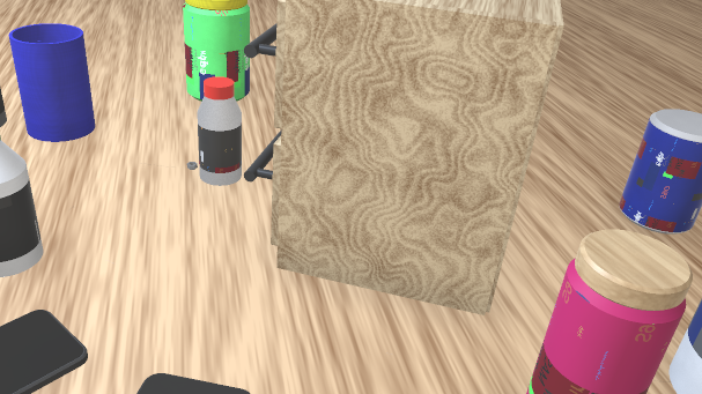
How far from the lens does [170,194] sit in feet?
2.11

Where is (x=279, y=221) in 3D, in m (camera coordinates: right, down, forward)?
(-0.060, 0.020, 0.531)

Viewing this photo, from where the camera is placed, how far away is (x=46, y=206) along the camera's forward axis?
1.989 ft

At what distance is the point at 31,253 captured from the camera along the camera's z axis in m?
0.52

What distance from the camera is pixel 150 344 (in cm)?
46.4

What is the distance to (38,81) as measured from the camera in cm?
68.2

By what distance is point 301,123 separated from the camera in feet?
1.58

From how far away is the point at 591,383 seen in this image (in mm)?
367

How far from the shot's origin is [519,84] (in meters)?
0.43

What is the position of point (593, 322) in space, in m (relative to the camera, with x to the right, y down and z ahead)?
(0.132, 0.069, 0.352)

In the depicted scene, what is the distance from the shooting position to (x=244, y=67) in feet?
2.77
